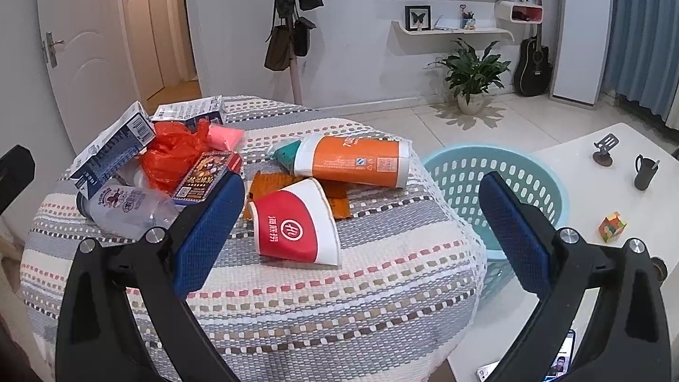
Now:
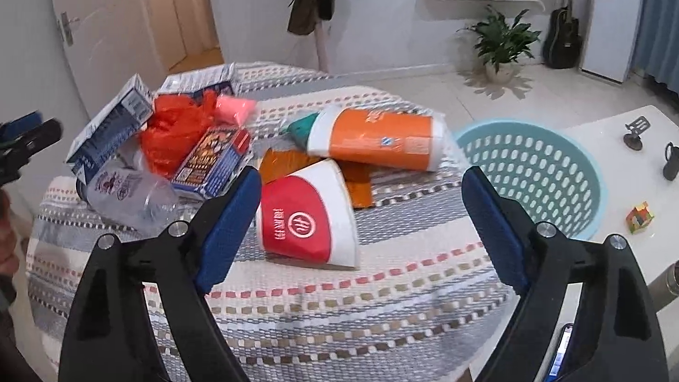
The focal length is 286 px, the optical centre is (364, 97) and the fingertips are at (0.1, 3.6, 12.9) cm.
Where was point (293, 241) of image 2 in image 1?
[285, 243]
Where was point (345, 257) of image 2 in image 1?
[329, 258]
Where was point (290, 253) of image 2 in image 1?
[283, 254]
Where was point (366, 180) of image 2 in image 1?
[344, 196]
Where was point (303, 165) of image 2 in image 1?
[290, 183]
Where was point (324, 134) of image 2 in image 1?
[307, 157]
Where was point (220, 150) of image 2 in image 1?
[216, 171]
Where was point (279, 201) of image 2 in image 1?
[272, 211]
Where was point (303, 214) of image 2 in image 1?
[293, 221]
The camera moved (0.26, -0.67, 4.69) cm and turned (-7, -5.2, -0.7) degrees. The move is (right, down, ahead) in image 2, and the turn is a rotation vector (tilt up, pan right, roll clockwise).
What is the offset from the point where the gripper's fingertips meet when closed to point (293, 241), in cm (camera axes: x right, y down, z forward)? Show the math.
Same point in image 1: (285, 243)
Lens distortion: too large to triangulate
Depth ≈ 17.0 cm
Right of the camera ≈ -4.8 cm
Down from the camera ≈ 9.7 cm
From the fingertips = (right, down, depth) − fingertips = (-4.8, 9.7, 17.0) − (0.1, 3.6, 12.9) = (-4.9, 6.1, 4.1) cm
If I closed now, would that point be between the fingertips? no
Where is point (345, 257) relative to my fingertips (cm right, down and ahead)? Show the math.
Same point in image 1: (329, 258)
Lens distortion: large, but it has little effect on this depth
Without the rotation = (329, 258) rotated by (7, 5.2, 0.7) degrees = (355, 214)
Parallax in y = 214 − 257 = -43 px
Pixels from centre = 214 − 97 = 117 px
Depth = (focal length × move down − pixels from centre × move ahead) ÷ parallax = (286 × (-0.67) − 117 × 4.69) ÷ (-43) = (-191.62 − 548.73) ÷ (-43) = -740.35 ÷ (-43) = 17.2 cm
Right of the camera ≈ -1.3 cm
Down from the camera ≈ 10.9 cm
From the fingertips = (right, down, depth) − fingertips = (-1.3, 10.9, 17.2) − (0.1, 3.6, 12.9) = (-1.4, 7.3, 4.3) cm
If I closed now, would that point be between the fingertips? no
